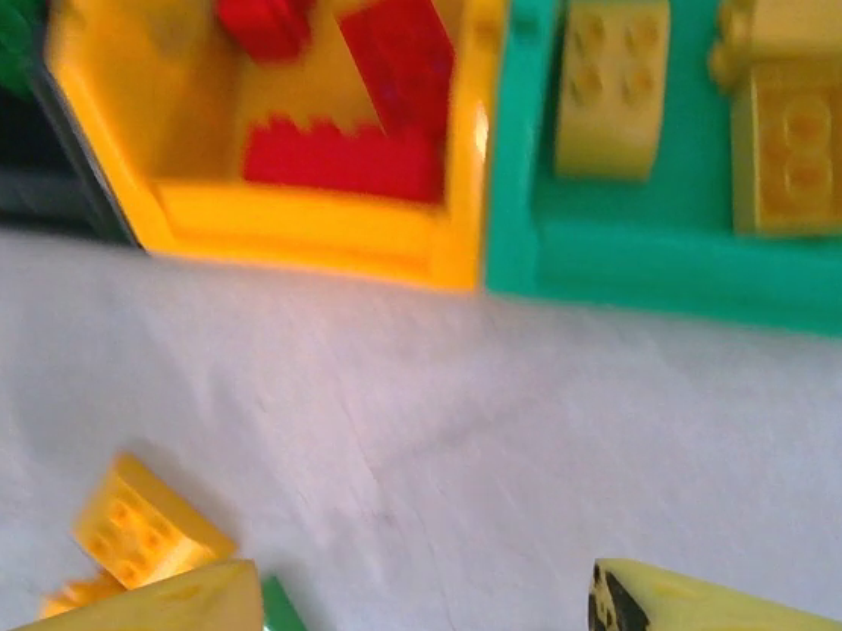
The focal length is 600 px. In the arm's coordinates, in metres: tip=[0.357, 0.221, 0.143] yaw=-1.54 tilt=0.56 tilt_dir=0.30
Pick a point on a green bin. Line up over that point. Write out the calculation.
Green bin: at (694, 258)
Spot straight below the gripper: (479, 487)
Error right in the image ≈ 0.064 m
Error up in the image ≈ 0.069 m
Image right, in the arm's axes = (cos(yaw), sin(yaw)) = (cos(-1.54), sin(-1.54)) = (0.031, -1.000)
Image up, in the arm's axes = (-sin(yaw), cos(yaw)) = (1.000, 0.031)
Move = error right × image right + error up × image up = 0.064 × (0.031, -1.000) + 0.069 × (1.000, 0.031) = (0.071, -0.062) m
Goal = tip + move = (0.357, 0.221) + (0.071, -0.062) = (0.428, 0.159) m
Length of the move = √(0.071² + (-0.062)²) = 0.094 m
Already lined up (within 0.02 m)? 0.094 ≥ 0.02, so no
